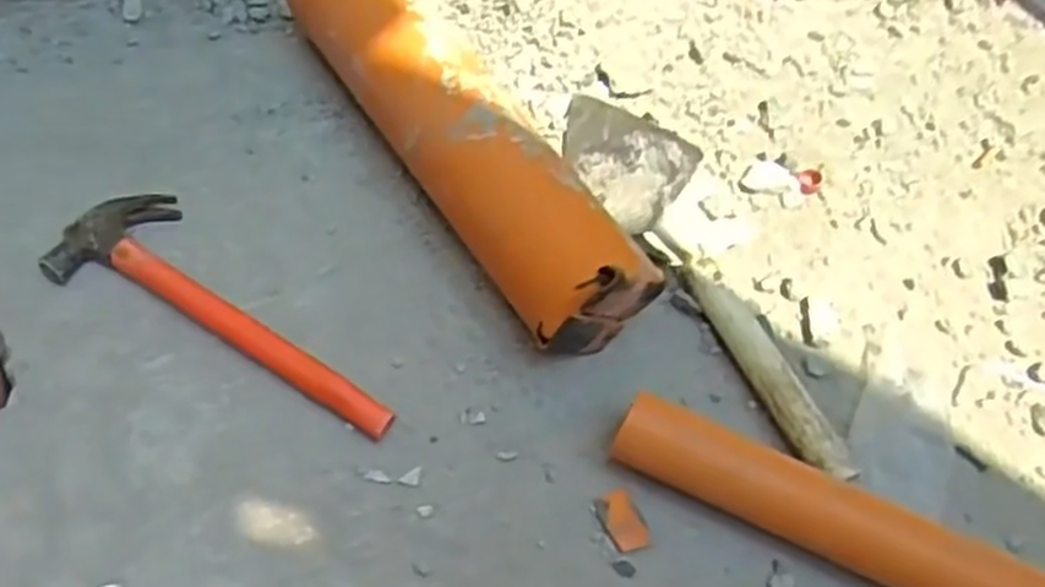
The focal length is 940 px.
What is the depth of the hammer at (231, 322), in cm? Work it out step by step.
Edge pixels: (50, 249), (393, 418)
Actual size across the line of sight ~ 31.7 cm
Size in the image = sqrt((393 - 50)**2 + (418 - 249)**2) = 382 px
Distance from the camera = focal length * actual size / size in the image = 940 * 31.7 / 382 = 78.0 cm
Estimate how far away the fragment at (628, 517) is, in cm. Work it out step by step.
Edge pixels: (606, 493), (639, 550)
Actual size across the line of sight ~ 5.0 cm
Size in the image = sqrt((639 - 606)**2 + (550 - 493)**2) = 66 px
Distance from the camera = focal length * actual size / size in the image = 940 * 5.0 / 66 = 71.2 cm
